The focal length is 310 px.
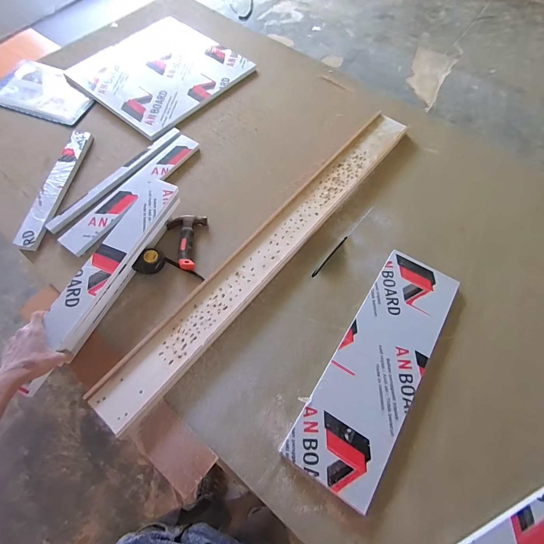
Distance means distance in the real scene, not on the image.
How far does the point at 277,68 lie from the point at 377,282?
89.7 cm

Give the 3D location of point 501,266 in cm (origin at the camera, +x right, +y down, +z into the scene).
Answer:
(56.5, -1.3, 82.6)

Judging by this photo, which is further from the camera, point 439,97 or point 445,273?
point 439,97

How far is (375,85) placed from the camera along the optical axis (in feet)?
7.63

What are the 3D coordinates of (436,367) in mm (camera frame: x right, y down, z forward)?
(350, 207, 697)

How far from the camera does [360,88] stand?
3.587 ft

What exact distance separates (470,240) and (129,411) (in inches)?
36.58

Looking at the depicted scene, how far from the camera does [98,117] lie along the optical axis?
96.0cm

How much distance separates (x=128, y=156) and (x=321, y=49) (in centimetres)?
221.1

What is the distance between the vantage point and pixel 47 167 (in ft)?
2.84

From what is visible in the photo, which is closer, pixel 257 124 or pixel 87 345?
pixel 87 345

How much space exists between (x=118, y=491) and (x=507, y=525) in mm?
1227

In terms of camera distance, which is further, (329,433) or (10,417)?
(10,417)

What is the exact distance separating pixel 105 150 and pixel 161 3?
2.647 ft

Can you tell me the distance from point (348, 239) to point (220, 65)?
2.636 ft

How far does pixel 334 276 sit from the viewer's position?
78.2cm

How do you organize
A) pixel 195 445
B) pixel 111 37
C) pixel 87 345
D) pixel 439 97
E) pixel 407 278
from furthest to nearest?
pixel 439 97
pixel 111 37
pixel 407 278
pixel 87 345
pixel 195 445

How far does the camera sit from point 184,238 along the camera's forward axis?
766 mm

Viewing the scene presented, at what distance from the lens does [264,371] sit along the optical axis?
66.2 centimetres

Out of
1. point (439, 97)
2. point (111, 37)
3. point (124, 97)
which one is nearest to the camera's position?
point (124, 97)

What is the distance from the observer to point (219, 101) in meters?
1.04

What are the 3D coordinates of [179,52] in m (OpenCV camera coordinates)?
(-0.339, -0.796, 1.102)

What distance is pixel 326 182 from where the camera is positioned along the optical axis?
898mm
